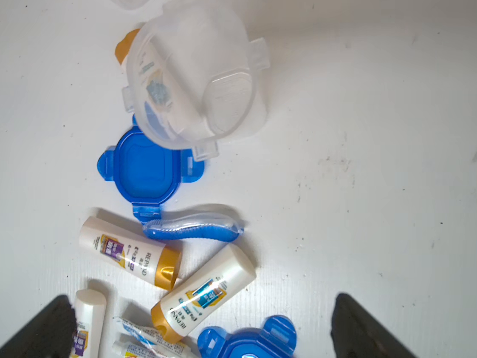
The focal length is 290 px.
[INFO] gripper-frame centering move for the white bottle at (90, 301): 12.6 cm to the left, then 20.4 cm down
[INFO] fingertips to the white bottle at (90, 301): 28.7 cm
